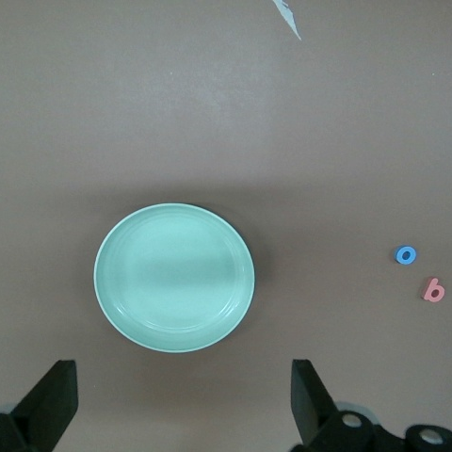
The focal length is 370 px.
Prompt: Where does the blue plate located at (174, 277) sit, left or right, with respect to the gripper?
Response: Left

Prompt: The blue plate located at (174, 277): still ahead of the fingertips after they advance 20in in the direction they face? Yes or no?
Response: No

